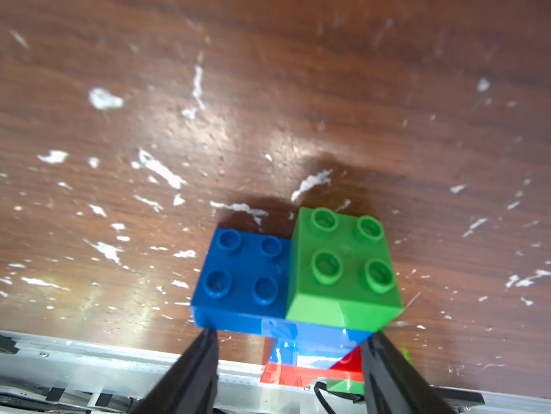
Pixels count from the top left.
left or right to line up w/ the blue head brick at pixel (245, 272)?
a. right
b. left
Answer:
b. left
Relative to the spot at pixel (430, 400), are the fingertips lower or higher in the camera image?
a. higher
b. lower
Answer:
a. higher
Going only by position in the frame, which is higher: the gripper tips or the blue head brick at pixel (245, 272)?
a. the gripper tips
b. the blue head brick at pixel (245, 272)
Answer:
b. the blue head brick at pixel (245, 272)
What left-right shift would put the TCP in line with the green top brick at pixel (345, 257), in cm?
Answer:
right by 2.0 cm
